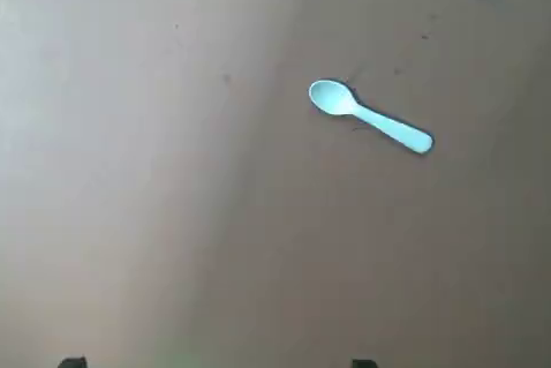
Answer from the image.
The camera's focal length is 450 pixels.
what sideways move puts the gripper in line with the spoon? 14.6 centimeters right
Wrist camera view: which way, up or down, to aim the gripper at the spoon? Up
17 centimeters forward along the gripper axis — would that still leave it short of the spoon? Yep
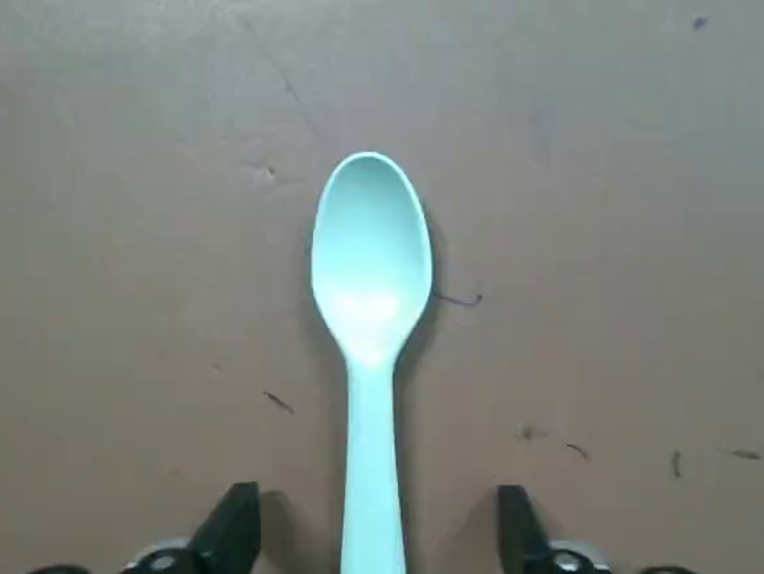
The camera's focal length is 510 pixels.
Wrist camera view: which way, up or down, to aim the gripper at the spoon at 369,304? Up
